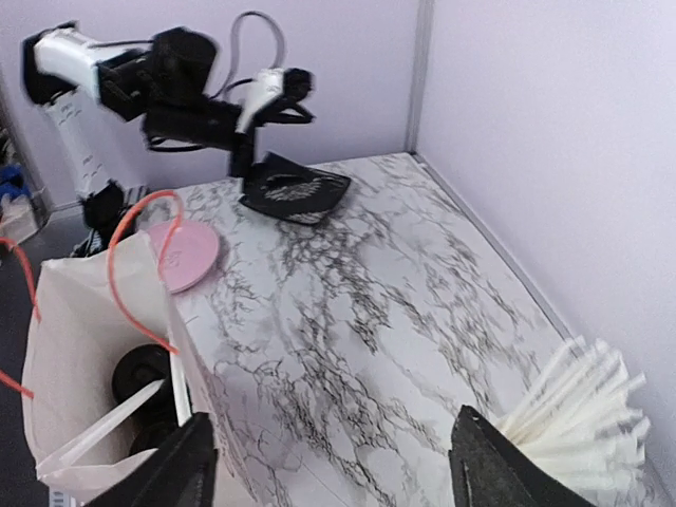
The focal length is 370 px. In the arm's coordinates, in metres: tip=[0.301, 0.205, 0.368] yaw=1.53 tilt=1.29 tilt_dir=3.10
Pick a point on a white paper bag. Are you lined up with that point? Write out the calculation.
White paper bag: pixel (71, 316)
Going straight down, the gripper lands: below the image
Error right in the image ≈ -0.252 m
Error up in the image ≈ 0.141 m
Image right, in the arm's axes = (cos(yaw), sin(yaw)) = (cos(1.53), sin(1.53)) = (0.041, 0.999)
Image up, in the arm's axes = (-sin(yaw), cos(yaw)) = (-0.999, 0.041)
Move = error right × image right + error up × image up = -0.252 × (0.041, 0.999) + 0.141 × (-0.999, 0.041) = (-0.151, -0.246) m
Goal = tip + move = (0.301, 0.205) + (-0.151, -0.246) = (0.150, -0.041) m
Length of the move = √((-0.151)² + (-0.246)²) = 0.289 m
Lined up (within 0.02 m)? 0.289 ≥ 0.02, so no
